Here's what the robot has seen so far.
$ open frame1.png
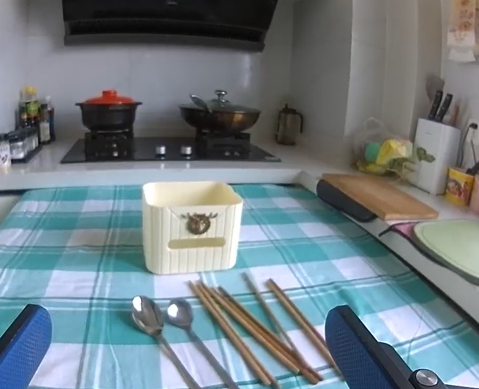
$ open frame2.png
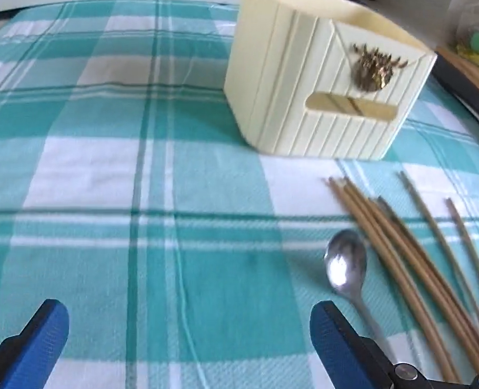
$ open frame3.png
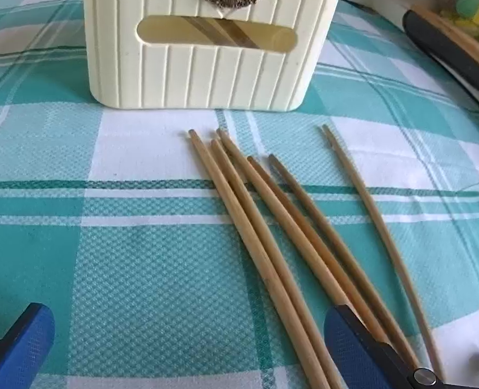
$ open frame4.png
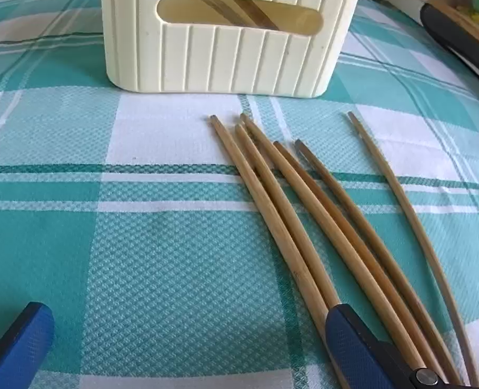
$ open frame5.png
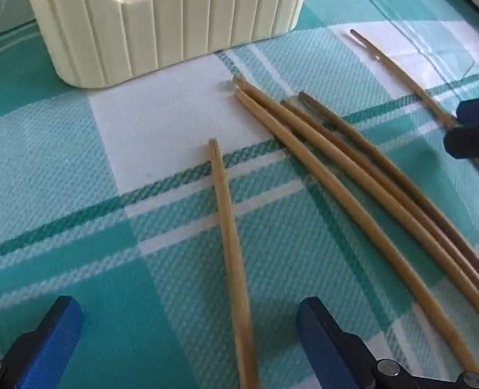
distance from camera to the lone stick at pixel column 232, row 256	12.3 centimetres.
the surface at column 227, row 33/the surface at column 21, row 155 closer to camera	The surface at column 21, row 155.
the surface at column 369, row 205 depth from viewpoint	14.4 centimetres.
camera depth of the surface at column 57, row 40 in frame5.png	12.0 centimetres.
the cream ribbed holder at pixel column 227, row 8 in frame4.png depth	15.9 centimetres.
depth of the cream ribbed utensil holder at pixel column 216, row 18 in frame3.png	16.5 centimetres.
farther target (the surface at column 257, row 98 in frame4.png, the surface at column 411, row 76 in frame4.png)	The surface at column 411, row 76 in frame4.png.
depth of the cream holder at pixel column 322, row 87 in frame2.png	22.7 centimetres.
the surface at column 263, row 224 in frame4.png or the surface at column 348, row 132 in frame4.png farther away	The surface at column 348, row 132 in frame4.png.
